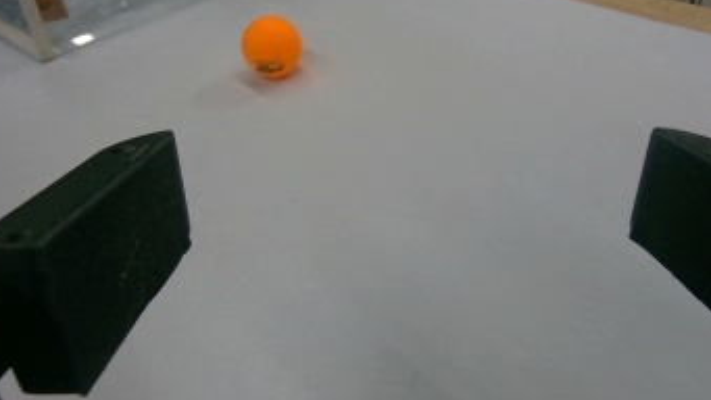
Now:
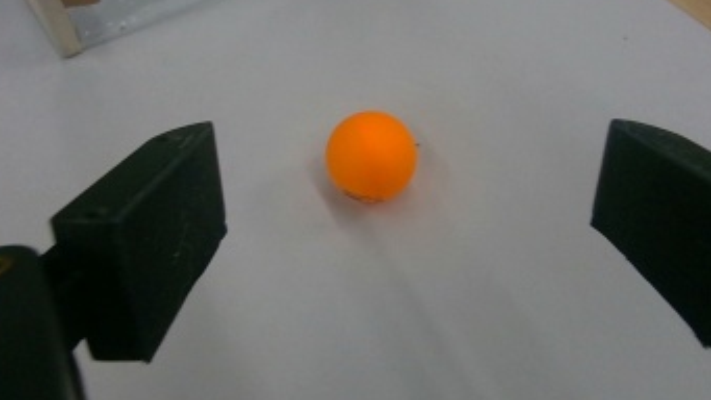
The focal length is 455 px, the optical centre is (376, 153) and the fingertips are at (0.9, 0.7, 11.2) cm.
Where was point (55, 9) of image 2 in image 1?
[36, 23]
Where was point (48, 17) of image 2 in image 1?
[31, 31]
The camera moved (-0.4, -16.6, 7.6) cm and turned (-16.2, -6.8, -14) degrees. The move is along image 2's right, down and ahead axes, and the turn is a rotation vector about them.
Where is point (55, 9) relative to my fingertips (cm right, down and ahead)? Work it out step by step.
Same point in image 1: (36, 23)
Lens distortion: small
Corrected for the turn = (36, 23) rotated by (16.2, 6.8, 14) degrees = (128, -197)
Shift in y = -197 - 9 = -206 px
Pixels from centre = -197 - 153 = -350 px
Depth = (focal length · move down - pixels from centre · move ahead) / shift = (455 · (-16.6) - (-350) · 7.6) / (-206) = (-7553 - (-2660)) / (-206) = -4893 / (-206) = 23.8 cm
Right of the camera ≈ -17.0 cm
Down from the camera ≈ -7.6 cm
From the fingertips = (right, down, depth) - fingertips = (-17.0, -7.6, 23.8) - (0.9, 0.7, 11.2) = (-17.9, -8.3, 12.6) cm
Between the fingers? no
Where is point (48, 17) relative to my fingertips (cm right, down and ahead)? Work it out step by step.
Same point in image 1: (31, 31)
Lens distortion: small
Corrected for the turn = (31, 31) rotated by (16.2, 6.8, 14) degrees = (123, -189)
Shift in y = -189 - 17 = -206 px
Pixels from centre = -189 - 153 = -342 px
Depth = (focal length · move down - pixels from centre · move ahead) / shift = (455 · (-16.6) - (-342) · 7.6) / (-206) = (-7553 - (-2599.2)) / (-206) = -4953.8 / (-206) = 24.0 cm
Right of the camera ≈ -17.5 cm
Down from the camera ≈ -7.3 cm
From the fingertips = (right, down, depth) - fingertips = (-17.5, -7.3, 24.0) - (0.9, 0.7, 11.2) = (-18.4, -8.0, 12.8) cm
Between the fingers? no
